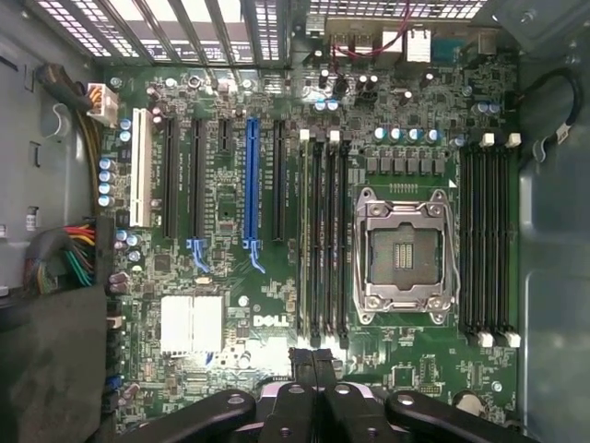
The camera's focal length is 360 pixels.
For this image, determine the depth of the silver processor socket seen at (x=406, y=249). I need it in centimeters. 28.1 centimeters
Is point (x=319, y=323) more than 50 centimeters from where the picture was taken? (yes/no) no
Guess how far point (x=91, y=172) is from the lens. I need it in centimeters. 27.5 centimeters
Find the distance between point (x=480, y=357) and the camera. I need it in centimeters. 28.3 centimeters
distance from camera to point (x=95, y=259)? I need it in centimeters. 25.4 centimeters
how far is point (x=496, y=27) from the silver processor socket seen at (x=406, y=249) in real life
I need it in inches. 6.8 inches
